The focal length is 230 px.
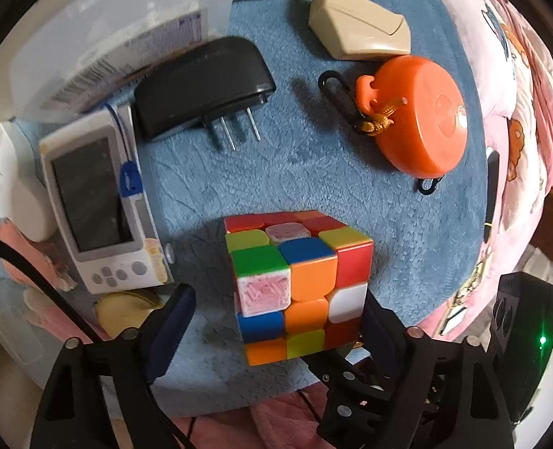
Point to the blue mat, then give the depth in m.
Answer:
(306, 171), 0.139 m

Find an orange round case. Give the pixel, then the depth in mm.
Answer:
(421, 123), 101 mm

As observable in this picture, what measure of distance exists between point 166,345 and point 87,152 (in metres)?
0.101

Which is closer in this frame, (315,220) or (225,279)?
(315,220)

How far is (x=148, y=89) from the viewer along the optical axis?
0.273 ft

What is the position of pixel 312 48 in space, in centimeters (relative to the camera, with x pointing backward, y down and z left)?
(-11.1, -11.3, -2.4)

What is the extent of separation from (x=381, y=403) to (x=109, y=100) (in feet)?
0.748

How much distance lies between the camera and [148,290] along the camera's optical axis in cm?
13.2

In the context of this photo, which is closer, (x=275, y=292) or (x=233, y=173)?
(x=275, y=292)

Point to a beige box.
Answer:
(358, 35)

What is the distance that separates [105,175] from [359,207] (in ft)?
0.535

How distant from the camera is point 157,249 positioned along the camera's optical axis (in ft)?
0.363

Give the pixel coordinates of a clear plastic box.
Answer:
(104, 53)

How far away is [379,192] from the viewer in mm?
159

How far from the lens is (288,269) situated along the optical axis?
3.20 inches

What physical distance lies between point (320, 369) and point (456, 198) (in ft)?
0.717

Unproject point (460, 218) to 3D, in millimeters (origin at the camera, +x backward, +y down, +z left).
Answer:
(-201, -8, -217)

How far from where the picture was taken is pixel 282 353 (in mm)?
95

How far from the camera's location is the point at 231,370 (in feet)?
0.604

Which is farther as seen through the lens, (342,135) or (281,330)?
(342,135)

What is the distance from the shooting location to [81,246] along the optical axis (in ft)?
0.316

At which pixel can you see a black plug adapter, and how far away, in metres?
[203,87], 0.089 metres

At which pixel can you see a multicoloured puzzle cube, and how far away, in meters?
(295, 289), 0.085 meters
